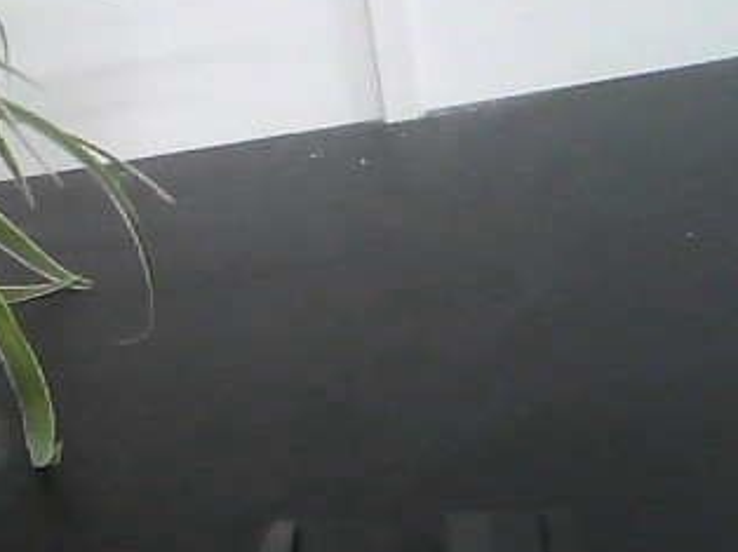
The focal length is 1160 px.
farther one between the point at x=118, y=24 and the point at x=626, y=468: The point at x=118, y=24.
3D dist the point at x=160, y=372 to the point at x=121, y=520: 110 mm.
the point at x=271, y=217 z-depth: 679 mm.
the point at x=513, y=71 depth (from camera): 820 mm.
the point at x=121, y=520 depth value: 424 mm.
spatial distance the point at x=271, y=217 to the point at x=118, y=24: 198 mm.
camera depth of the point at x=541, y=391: 460 mm.
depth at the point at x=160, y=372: 524 mm.
